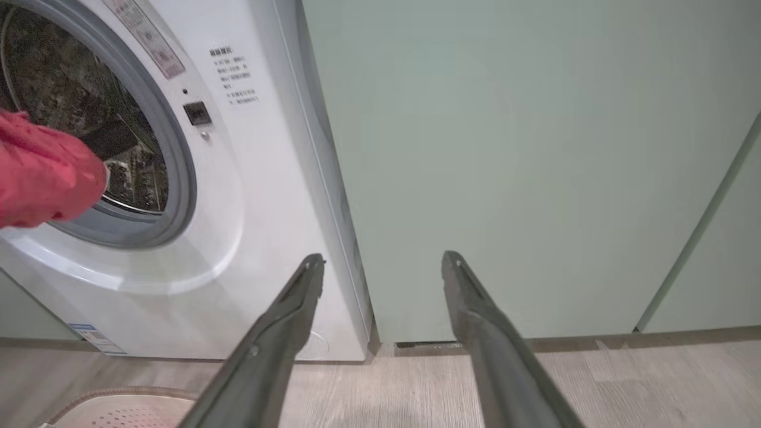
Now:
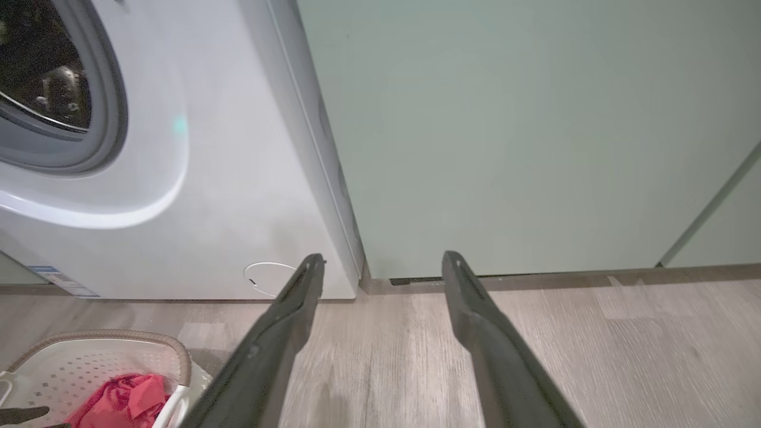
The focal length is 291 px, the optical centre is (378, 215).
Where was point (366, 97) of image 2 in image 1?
[380, 201]
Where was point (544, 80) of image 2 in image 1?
[508, 191]
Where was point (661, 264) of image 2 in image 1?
[637, 329]
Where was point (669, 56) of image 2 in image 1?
[597, 174]
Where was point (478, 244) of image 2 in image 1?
hidden
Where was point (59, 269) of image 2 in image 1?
[97, 327]
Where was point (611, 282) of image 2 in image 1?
[599, 345]
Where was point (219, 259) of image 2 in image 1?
[247, 321]
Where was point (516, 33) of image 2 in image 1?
[484, 163]
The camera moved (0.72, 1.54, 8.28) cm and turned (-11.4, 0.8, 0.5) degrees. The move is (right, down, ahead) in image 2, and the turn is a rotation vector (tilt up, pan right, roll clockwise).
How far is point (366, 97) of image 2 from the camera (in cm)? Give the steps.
Match in image 1: (380, 201)
Lens distortion: small
Corrected for the turn = (380, 201) rotated by (11.4, -0.8, -0.5) degrees = (376, 142)
Disparity in y = 142 - 97 = 45 px
Pixels from centre = 142 - 215 = -73 px
Depth = (focal length × move down - pixels from centre × move ahead) / disparity = (291 × 1.54 - (-73) × 8.28) / 45 = (448.14 - (-604.44)) / 45 = 1052.58 / 45 = 23.4 cm
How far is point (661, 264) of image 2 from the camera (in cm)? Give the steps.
Match in image 1: (637, 329)
Lens distortion: too large to triangulate
Depth by eye ≈ 39.0 cm
